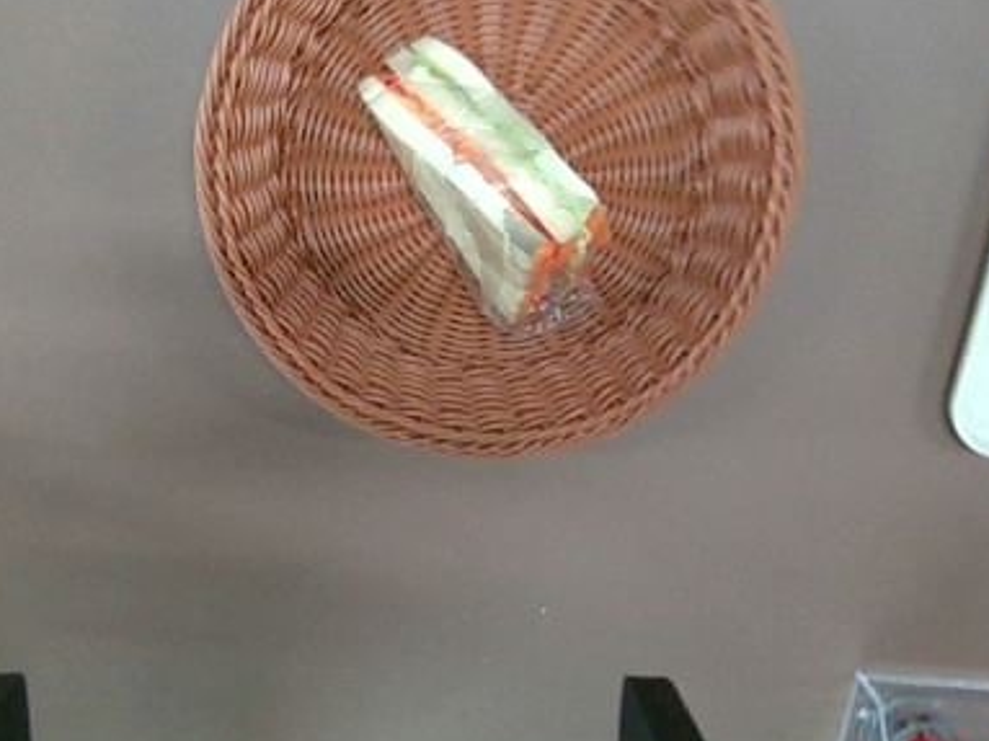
Should someone behind the camera, looking the same way, grab the basket seen at <324, 293> with their right or left hand if they want to reach across their body? Right.
Panning which way, left or right, would bring the basket seen at <324, 293> through the centre of the view before it exits? Left.
